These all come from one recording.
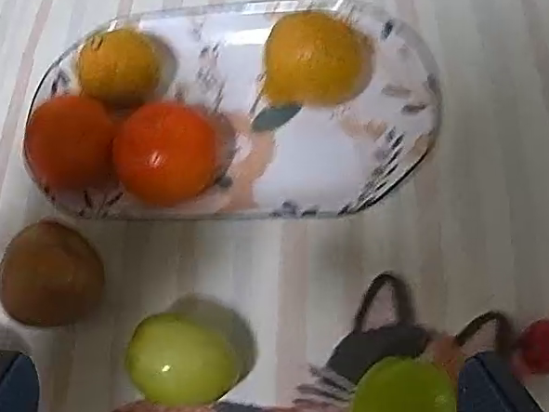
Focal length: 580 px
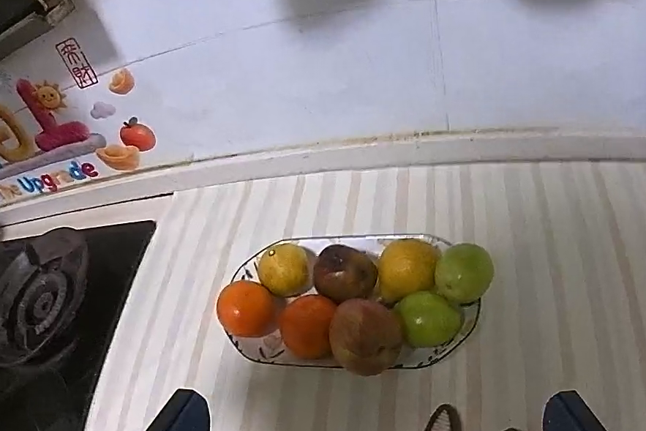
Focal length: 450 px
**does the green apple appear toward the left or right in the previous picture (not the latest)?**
left

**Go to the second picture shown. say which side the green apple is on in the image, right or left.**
right

